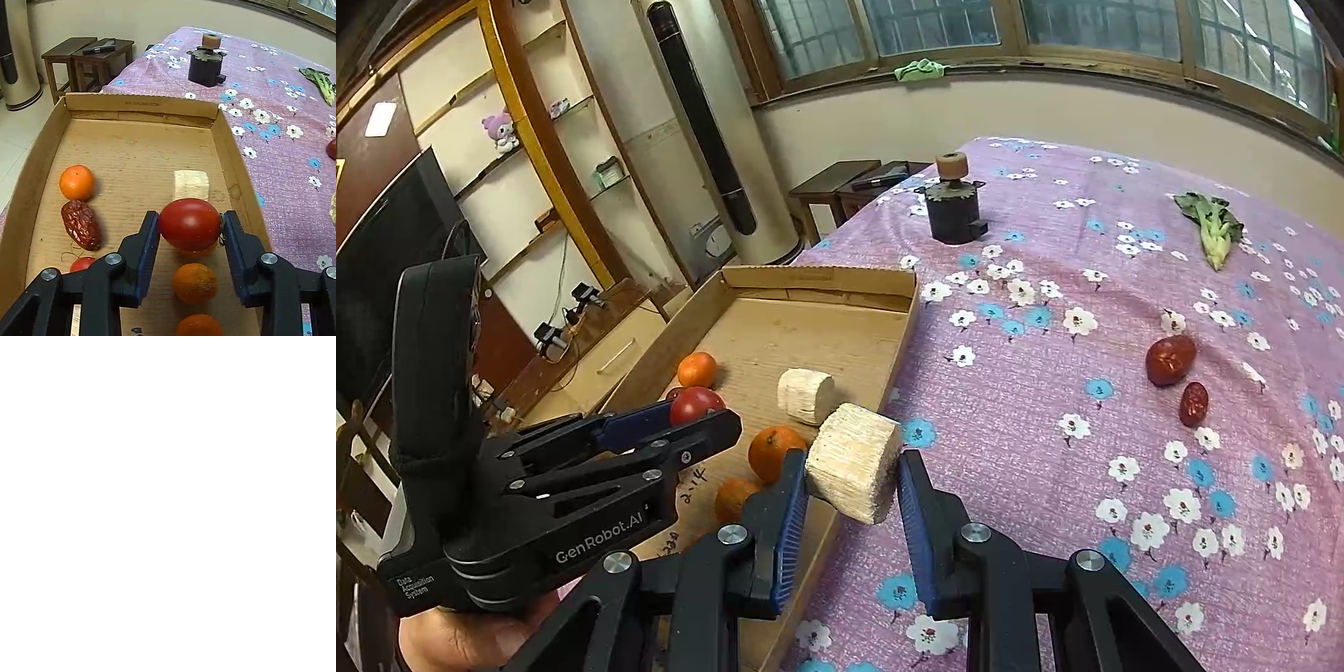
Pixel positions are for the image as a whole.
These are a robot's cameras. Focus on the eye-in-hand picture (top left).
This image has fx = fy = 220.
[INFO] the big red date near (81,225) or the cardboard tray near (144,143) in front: The big red date.
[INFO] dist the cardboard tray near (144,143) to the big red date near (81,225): 128 millimetres.
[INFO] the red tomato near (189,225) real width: 32 millimetres.
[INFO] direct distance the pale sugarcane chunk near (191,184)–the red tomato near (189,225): 86 millimetres.
